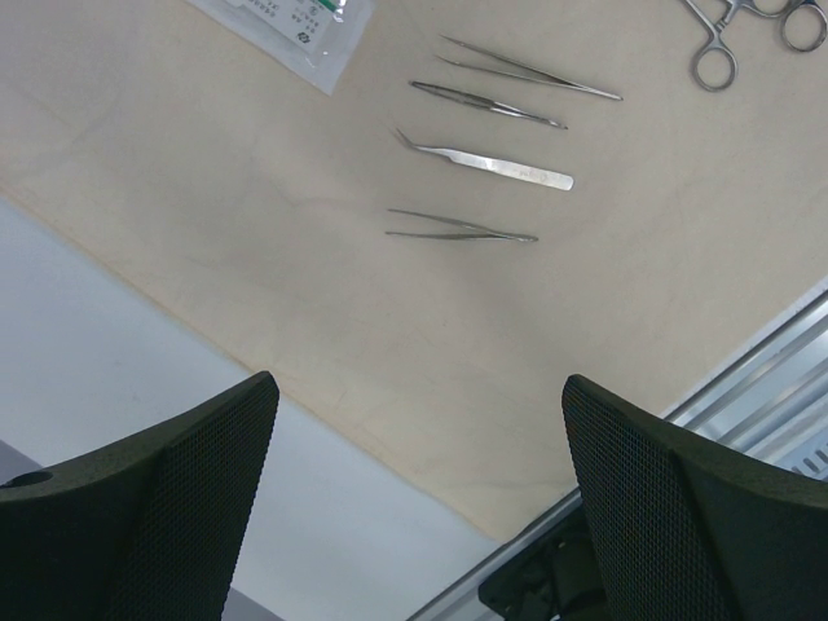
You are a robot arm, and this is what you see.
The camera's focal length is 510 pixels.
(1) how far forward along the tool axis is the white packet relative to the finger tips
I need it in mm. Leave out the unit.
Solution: 245
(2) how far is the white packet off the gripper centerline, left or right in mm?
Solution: left by 67
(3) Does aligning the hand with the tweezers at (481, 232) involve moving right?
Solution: yes
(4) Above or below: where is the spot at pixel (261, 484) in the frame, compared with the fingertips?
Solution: below
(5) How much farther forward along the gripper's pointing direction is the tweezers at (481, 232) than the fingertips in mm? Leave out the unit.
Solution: 186
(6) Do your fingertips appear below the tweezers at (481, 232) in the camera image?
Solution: yes
